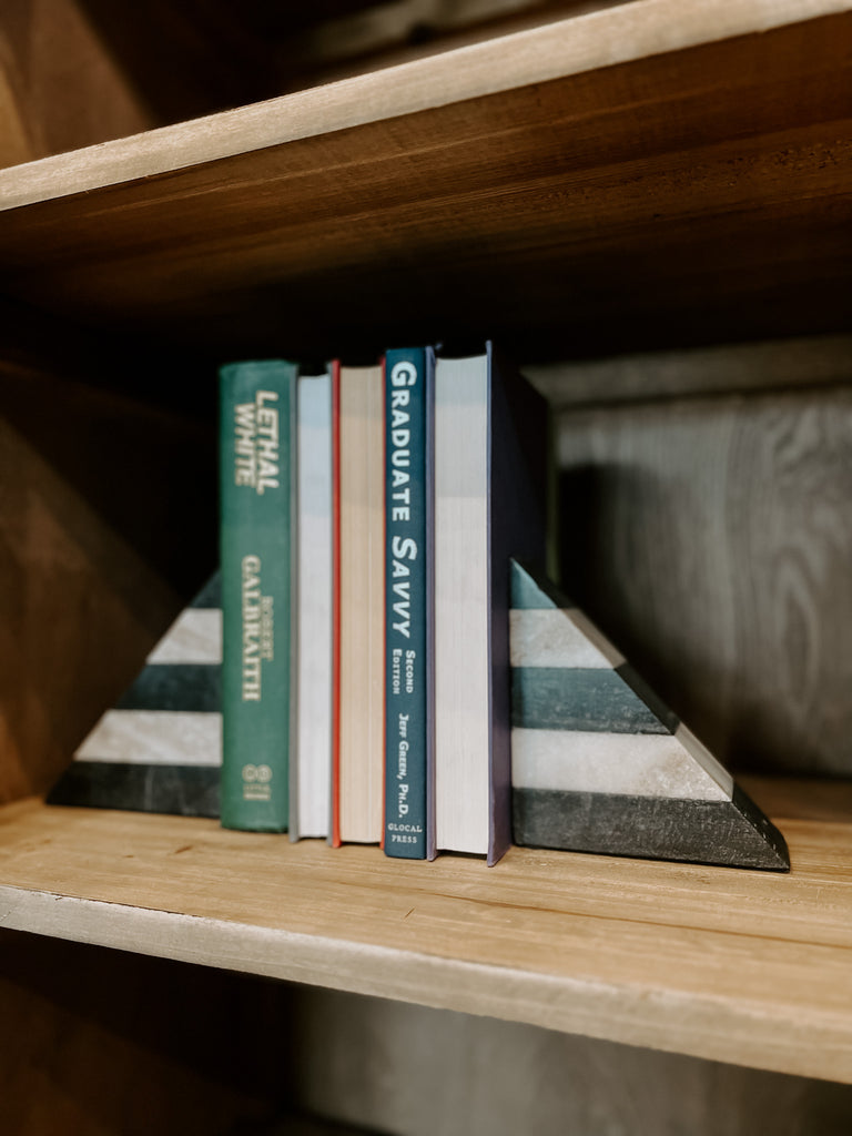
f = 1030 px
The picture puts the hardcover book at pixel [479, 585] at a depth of 473 mm.
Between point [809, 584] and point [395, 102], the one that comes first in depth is point [395, 102].
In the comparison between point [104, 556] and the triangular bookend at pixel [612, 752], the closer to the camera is the triangular bookend at pixel [612, 752].
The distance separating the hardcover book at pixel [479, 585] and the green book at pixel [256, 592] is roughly 116 mm.
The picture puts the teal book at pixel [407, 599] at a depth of 477 mm.
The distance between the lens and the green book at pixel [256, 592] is 513 mm.
